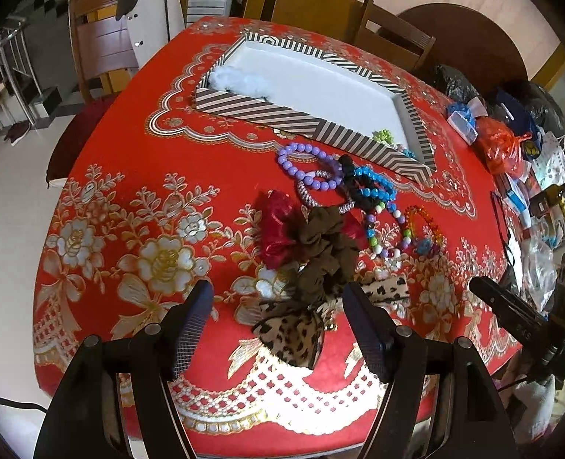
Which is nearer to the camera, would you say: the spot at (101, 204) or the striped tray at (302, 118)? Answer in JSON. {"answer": "spot at (101, 204)"}
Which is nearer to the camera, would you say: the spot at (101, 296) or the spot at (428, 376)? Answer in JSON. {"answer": "spot at (101, 296)"}
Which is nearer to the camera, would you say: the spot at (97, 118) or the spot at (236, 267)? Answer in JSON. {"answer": "spot at (236, 267)"}
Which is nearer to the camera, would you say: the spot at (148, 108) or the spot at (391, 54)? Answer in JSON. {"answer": "spot at (148, 108)"}
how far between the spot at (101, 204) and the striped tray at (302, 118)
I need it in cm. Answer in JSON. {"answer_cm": 22.9}
